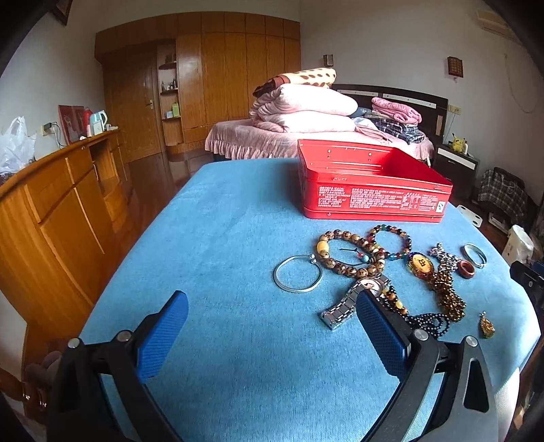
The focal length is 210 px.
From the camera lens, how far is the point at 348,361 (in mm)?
126

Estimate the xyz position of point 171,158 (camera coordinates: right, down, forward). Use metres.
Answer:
(-1.633, -1.188, 2.976)

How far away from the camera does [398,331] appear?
0.067 m

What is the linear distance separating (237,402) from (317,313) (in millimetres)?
98

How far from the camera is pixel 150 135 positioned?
2981 millimetres

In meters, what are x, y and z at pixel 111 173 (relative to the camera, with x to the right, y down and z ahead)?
(-1.416, -0.512, 1.384)

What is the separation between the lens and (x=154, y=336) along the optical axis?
0.068m

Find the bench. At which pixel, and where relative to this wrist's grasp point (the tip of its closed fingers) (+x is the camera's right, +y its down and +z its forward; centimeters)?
(221,238), offset (-6.3, -2.7, 12.5)

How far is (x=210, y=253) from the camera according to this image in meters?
0.232

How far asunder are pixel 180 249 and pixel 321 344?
191mm

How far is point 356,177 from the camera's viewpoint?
0.800 feet

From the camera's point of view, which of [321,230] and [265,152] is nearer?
[321,230]

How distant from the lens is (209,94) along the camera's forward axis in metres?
2.731

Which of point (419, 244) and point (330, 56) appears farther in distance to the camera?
point (330, 56)

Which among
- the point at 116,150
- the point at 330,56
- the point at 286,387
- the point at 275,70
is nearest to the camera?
the point at 286,387

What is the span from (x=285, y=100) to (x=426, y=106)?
6.517 ft

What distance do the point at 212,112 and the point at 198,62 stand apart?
94.2 centimetres

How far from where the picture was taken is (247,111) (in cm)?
318.3

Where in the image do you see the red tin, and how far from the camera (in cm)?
(371,190), 25.3 cm
